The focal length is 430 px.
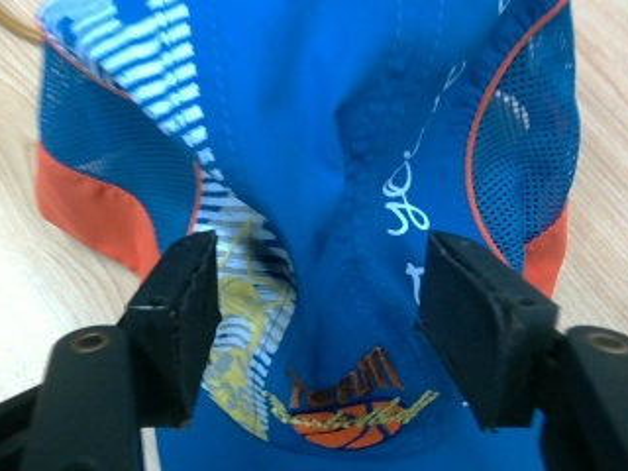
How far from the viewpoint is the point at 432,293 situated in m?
0.091

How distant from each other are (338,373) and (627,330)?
0.141 meters

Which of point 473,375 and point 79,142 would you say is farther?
point 79,142

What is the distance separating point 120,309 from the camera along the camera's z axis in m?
0.176

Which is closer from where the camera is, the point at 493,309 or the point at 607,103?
the point at 493,309

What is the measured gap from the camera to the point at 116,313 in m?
0.175

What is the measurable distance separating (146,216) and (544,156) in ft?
0.423

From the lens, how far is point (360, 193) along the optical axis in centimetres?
11.0

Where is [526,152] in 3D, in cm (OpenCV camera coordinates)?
(6.3, -2.5, 13.0)

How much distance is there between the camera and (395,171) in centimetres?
11.5

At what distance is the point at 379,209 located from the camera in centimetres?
11.5

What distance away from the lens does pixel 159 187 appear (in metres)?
0.133

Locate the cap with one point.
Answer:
(342,148)

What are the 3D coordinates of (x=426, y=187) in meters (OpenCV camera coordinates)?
(0.031, -0.013, 0.120)

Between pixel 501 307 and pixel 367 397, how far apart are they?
0.046 m

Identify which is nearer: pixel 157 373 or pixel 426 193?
pixel 157 373

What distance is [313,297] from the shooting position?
0.337 ft
